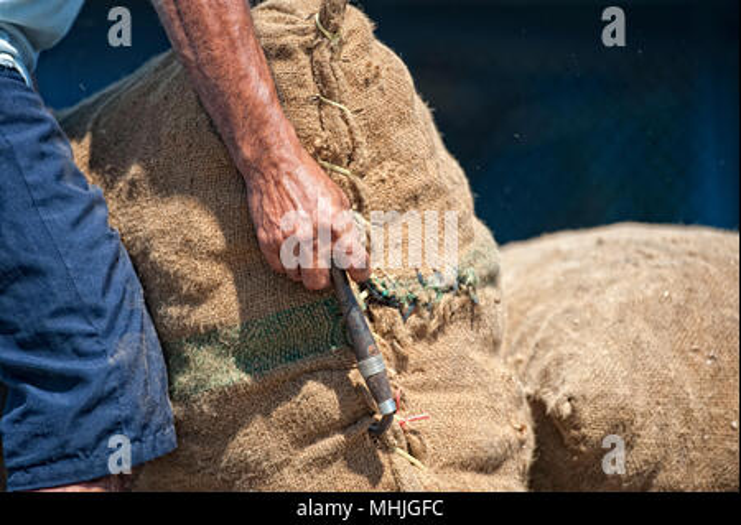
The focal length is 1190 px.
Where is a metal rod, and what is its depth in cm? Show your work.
Location: (366, 353)
Opposite edges: (335, 267), (387, 428)
Apparent span = √((387 - 335)² + (428 - 267)²) = 169 px
Real span ≈ 15.5 cm
Depth = focal length × real span / apparent span = 1190 × 15.5 / 169 = 109.1 cm
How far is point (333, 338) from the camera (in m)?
1.109
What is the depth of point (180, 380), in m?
1.135
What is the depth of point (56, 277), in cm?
104.4
